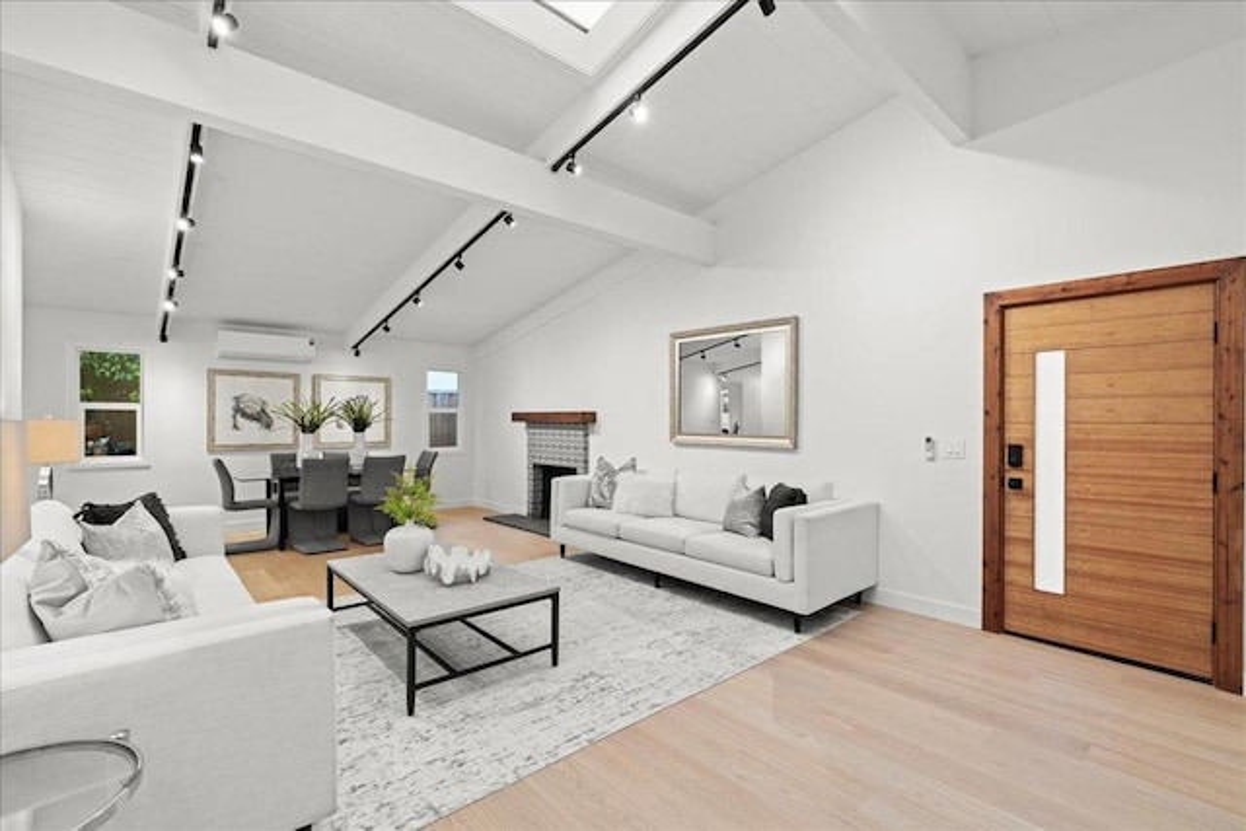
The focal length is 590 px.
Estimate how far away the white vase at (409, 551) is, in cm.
328.3
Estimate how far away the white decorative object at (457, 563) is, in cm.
315.0
